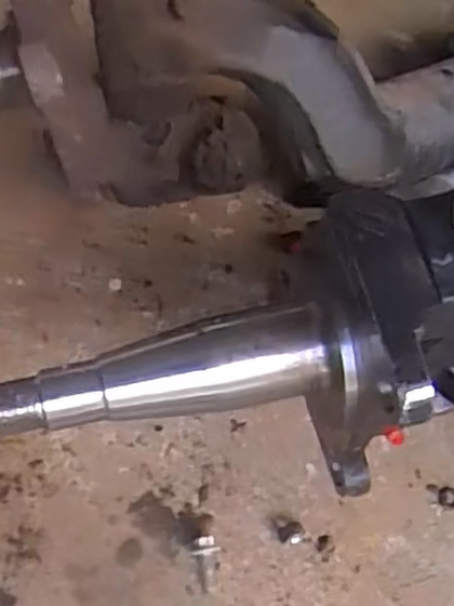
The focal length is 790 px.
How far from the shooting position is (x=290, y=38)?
465 millimetres

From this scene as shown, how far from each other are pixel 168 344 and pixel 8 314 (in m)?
0.239

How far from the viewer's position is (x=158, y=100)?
0.434 metres

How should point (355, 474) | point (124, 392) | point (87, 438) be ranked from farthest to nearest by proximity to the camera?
point (87, 438), point (355, 474), point (124, 392)

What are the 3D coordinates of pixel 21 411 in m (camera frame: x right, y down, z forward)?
(-0.080, 0.042, 0.307)

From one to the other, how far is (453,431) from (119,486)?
8.14 inches

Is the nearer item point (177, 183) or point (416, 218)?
point (416, 218)

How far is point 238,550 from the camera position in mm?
445

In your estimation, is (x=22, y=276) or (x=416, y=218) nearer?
(x=416, y=218)

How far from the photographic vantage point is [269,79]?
45.1cm

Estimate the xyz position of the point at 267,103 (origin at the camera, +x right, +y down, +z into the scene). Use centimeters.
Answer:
(2.4, -11.7, 46.7)

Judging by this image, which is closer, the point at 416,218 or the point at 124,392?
the point at 416,218

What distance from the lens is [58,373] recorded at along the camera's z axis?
31.0 cm

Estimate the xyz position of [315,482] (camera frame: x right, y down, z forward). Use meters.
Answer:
(0.052, 0.106, 0.465)

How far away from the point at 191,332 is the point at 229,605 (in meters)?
0.191

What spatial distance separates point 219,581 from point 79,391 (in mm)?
181

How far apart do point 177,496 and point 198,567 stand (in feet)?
0.143

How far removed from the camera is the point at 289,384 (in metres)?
0.319

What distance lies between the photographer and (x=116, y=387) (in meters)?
0.311

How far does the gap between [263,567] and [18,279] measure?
248mm

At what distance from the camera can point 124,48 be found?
425 mm

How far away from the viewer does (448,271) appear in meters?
0.270

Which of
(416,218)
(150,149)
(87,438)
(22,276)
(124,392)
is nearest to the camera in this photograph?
(416,218)
